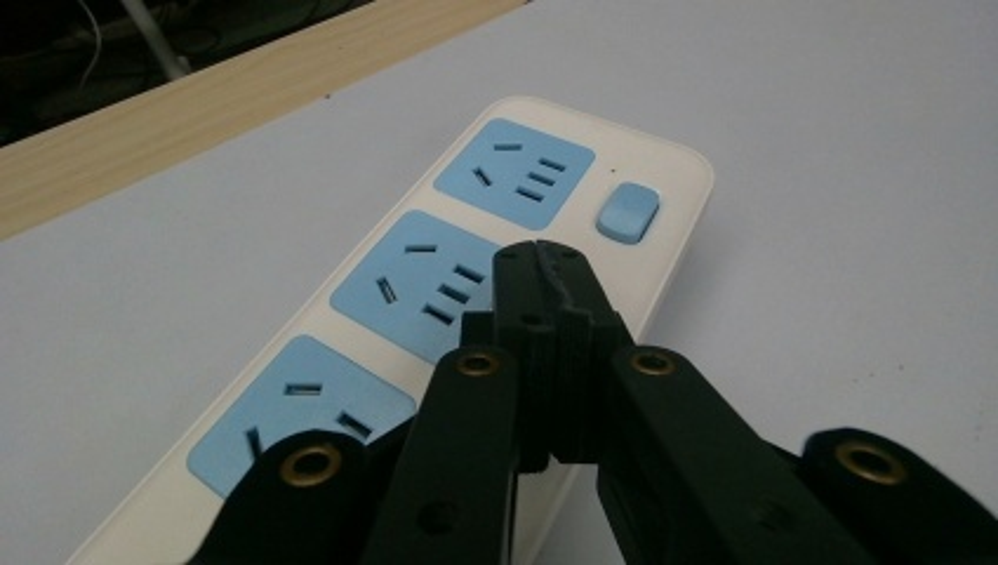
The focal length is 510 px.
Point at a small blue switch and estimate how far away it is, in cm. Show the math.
Position in the image: (629, 210)
Edge pixels: (607, 202), (647, 222)
Size in the image = √((647 - 607)² + (222 - 202)²) = 45 px
Real size ≈ 1.1 cm
Depth = focal length × real size / size in the image = 510 × 1.1 / 45 = 12.5 cm
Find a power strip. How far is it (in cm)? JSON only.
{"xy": [551, 175], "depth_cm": 13.9}
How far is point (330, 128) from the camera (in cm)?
20.2
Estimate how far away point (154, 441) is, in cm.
13.3
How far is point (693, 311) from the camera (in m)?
0.147
